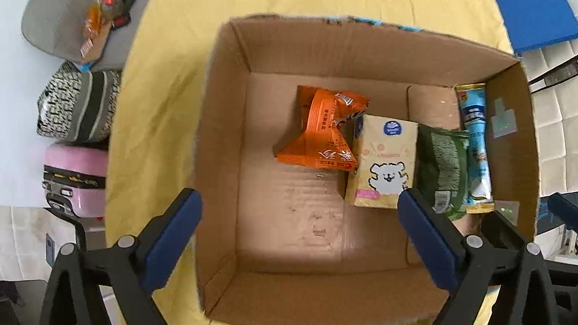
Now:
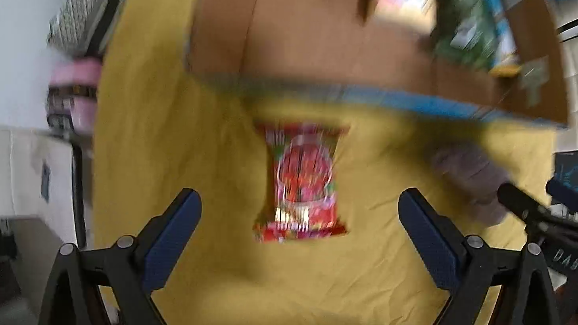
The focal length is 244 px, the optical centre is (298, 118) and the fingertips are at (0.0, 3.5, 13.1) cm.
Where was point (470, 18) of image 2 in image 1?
[449, 183]
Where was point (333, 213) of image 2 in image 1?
out of view
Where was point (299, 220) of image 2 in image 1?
out of view
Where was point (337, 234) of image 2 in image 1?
out of view
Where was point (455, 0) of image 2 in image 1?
[438, 158]
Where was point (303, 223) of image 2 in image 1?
out of view
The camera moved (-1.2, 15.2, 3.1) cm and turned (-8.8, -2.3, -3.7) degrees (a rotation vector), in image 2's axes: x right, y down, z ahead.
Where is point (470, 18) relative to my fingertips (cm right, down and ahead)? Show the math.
Match in image 1: (449, 183)
Lens distortion: too large to triangulate
Depth ≈ 19.1 cm
Right of the camera ≈ 17.8 cm
Down from the camera ≈ -10.5 cm
Offset = (right, down, depth) − fingertips = (17.8, -10.5, 19.1) − (0.0, 3.5, 13.1) = (17.8, -14.0, 6.0) cm
Would closing now pinch that exact spot? no
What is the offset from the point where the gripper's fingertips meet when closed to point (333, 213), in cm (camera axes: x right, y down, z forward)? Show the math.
Match in image 1: out of view, so can't triangulate
Depth ≈ 20.4 cm
Right of the camera ≈ 3.1 cm
Down from the camera ≈ 8.5 cm
Offset = (right, down, depth) − fingertips = (3.1, 8.5, 20.4) − (0.0, 3.5, 13.1) = (3.1, 5.0, 7.3) cm
Would closing now pinch that exact spot? no
